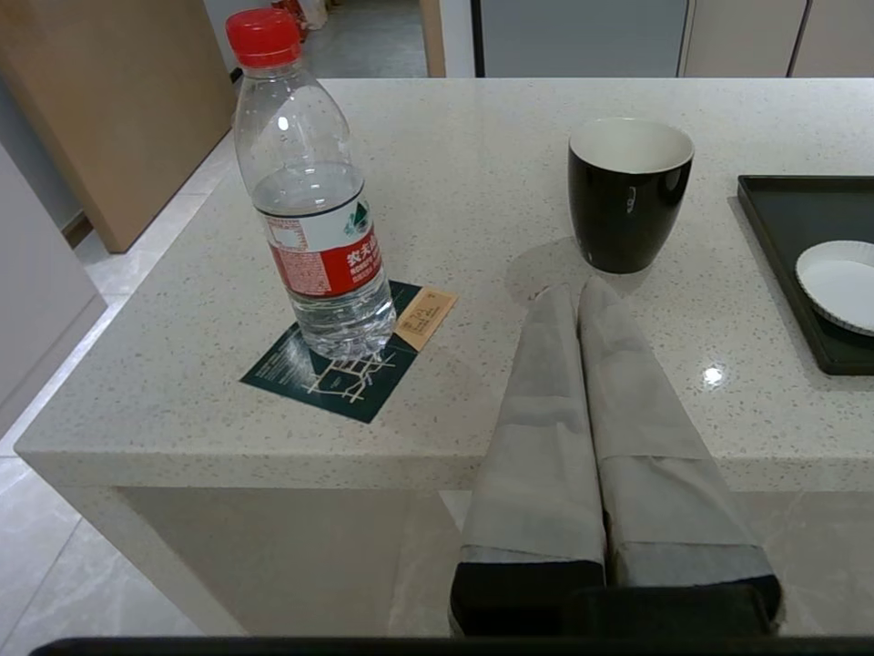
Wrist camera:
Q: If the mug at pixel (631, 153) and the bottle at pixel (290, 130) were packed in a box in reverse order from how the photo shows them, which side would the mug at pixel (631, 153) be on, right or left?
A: left
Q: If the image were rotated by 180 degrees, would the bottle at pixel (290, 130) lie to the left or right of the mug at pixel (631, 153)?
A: right
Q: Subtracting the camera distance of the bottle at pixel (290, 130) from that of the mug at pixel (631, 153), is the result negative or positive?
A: positive
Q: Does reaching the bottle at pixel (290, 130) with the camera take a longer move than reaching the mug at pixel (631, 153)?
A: no
